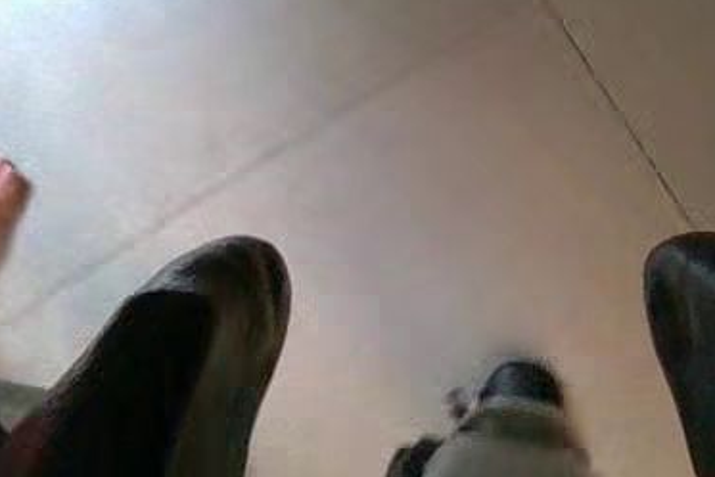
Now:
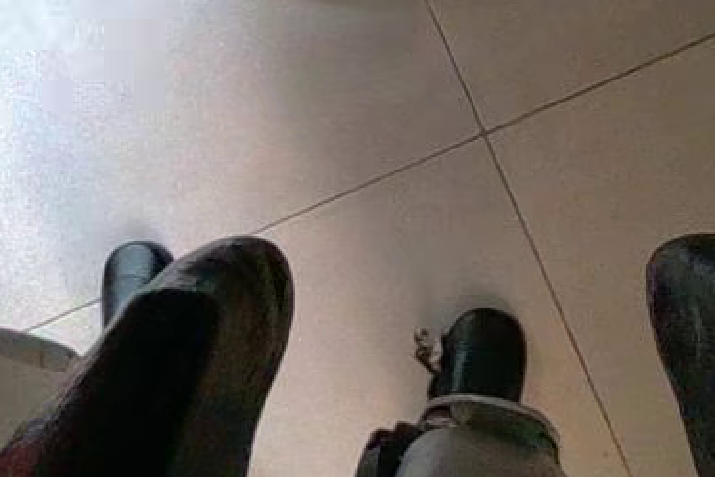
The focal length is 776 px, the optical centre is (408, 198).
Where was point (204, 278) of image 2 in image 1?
on the gripper
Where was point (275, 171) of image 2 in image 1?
[335, 60]
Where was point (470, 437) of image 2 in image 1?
on the gripper
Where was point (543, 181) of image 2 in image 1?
[601, 26]
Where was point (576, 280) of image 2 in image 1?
[649, 118]
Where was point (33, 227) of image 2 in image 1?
[103, 154]
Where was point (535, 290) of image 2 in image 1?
[610, 134]
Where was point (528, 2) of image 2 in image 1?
out of view
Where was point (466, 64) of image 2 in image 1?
out of view
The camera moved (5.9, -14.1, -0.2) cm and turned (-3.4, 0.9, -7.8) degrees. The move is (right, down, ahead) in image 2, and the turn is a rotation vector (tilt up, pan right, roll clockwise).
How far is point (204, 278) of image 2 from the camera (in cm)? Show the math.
In image 1: it moves with the camera, so can't triangulate
Depth by eye ≈ 8.0 cm
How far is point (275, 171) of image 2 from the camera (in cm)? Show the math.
In image 1: (335, 60)
Lens distortion: small
Corrected for the turn = (335, 60) rotated by (3.4, -0.9, 7.8) degrees = (345, 2)
Shift in y = 2 - 171 = -169 px
Pixels from centre = 2 - 198 = -196 px
Depth = (focal length · move down - pixels from centre · move ahead) / shift = (776 · (-14.1) - (-196) · (-0.2)) / (-169) = (-10941.6 - 39.2) / (-169) = -10980.8 / (-169) = 65.0 cm
